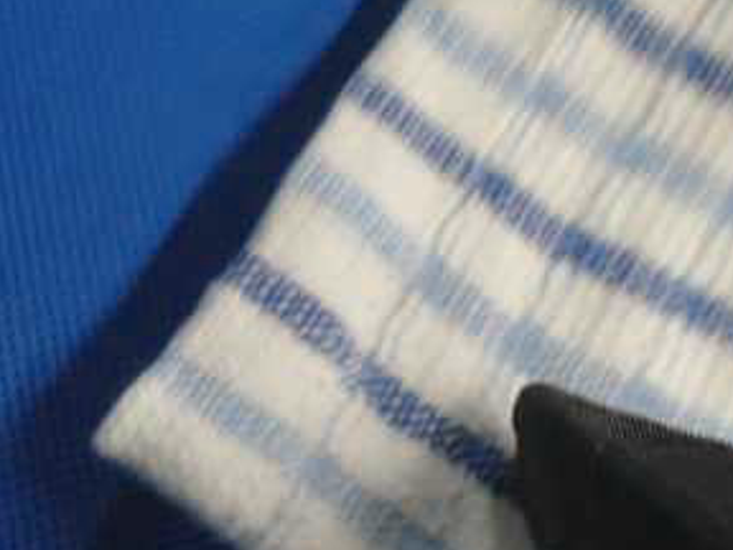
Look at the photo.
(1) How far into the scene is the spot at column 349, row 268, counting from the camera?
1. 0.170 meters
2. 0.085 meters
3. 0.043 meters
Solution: 1
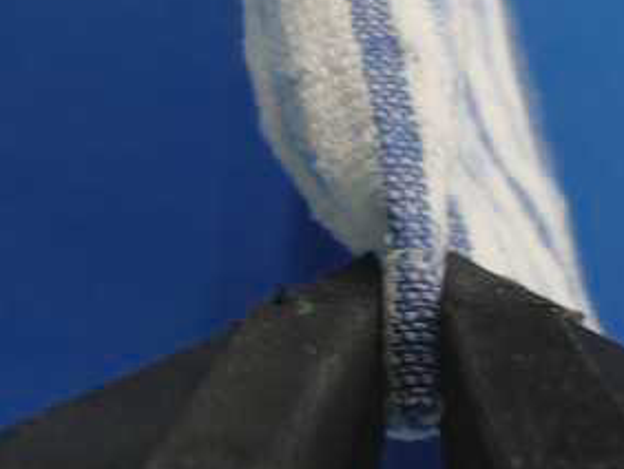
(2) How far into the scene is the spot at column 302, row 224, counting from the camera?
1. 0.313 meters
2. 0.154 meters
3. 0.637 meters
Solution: 1
